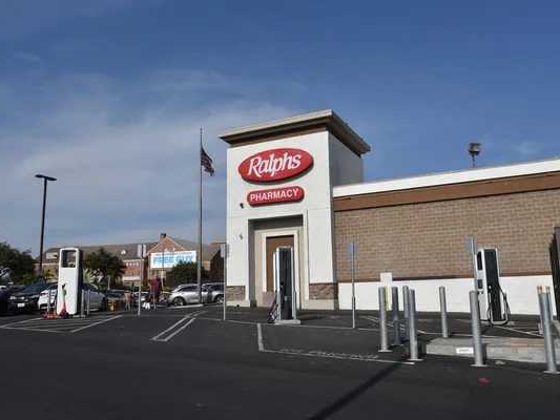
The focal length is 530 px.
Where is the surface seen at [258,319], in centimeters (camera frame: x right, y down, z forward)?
(-76, 394, 1883)

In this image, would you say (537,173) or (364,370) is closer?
(364,370)

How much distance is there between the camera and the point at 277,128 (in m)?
26.0

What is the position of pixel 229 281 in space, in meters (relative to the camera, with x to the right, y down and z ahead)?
(-2.55, 3.64, 26.52)

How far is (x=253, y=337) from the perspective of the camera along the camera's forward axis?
44.7ft

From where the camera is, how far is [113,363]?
9.19m

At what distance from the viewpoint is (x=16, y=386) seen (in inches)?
278

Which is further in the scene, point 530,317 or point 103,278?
point 103,278

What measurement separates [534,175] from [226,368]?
54.3 feet

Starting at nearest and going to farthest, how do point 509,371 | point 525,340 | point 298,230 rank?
point 509,371
point 525,340
point 298,230

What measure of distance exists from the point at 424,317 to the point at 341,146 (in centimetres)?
1038

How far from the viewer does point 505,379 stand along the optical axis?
25.6 ft

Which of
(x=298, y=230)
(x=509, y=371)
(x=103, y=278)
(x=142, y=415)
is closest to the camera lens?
(x=142, y=415)

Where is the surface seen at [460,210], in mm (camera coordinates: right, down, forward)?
(7494, 21, 21928)

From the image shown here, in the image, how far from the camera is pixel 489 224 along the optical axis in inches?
840

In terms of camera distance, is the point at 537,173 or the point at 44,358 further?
the point at 537,173

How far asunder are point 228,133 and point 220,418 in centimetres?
2252

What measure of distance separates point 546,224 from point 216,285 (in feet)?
77.6

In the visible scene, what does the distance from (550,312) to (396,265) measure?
565 inches

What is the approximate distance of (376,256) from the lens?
2333 centimetres

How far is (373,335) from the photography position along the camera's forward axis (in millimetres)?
13888

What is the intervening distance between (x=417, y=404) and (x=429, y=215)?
17094 millimetres

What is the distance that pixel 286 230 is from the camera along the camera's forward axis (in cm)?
2588
